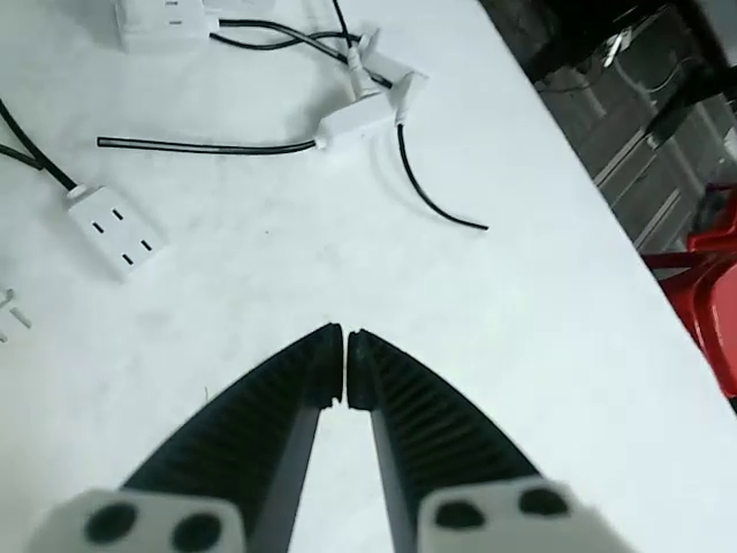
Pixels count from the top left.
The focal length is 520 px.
Input: What's the depth of pixel (399, 152) in this frame?
a) 18 cm
b) 83 cm
c) 176 cm
d) 39 cm
Output: d) 39 cm
Input: Determine whether the socket seen at (115, 232) is located at a distance greater than 20 cm from the camera.
a) Yes
b) No
Output: a) Yes
Input: I want to know how far the socket seen at (115, 232) is from pixel (302, 48).
a) 18 cm
b) 87 cm
c) 190 cm
d) 40 cm
Output: a) 18 cm
Input: I'm wondering how far pixel (399, 152) is from pixel (134, 438).
a) 26 cm
b) 55 cm
c) 38 cm
Output: a) 26 cm
Input: Pick the farther one: pixel (134, 438) or pixel (659, 201).
a) pixel (134, 438)
b) pixel (659, 201)
Output: b) pixel (659, 201)
Input: Report the depth value at pixel (540, 38).
a) 247 cm
b) 411 cm
c) 148 cm
Output: c) 148 cm
